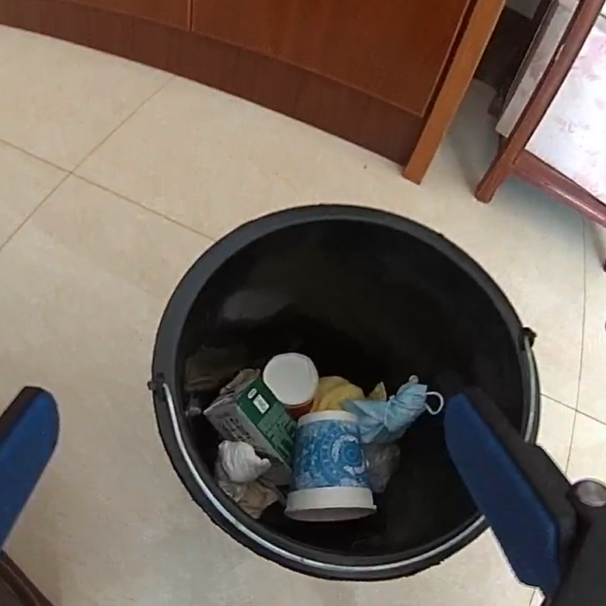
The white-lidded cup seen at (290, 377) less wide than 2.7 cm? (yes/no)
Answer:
no
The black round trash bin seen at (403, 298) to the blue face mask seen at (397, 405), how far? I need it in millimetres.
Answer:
93 mm
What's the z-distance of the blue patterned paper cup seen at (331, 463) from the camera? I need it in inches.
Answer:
13.5 in
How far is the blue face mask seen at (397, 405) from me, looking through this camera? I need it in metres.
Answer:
0.378 m
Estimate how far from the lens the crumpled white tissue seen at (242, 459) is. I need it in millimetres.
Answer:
375 mm
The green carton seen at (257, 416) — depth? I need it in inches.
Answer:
15.1 in
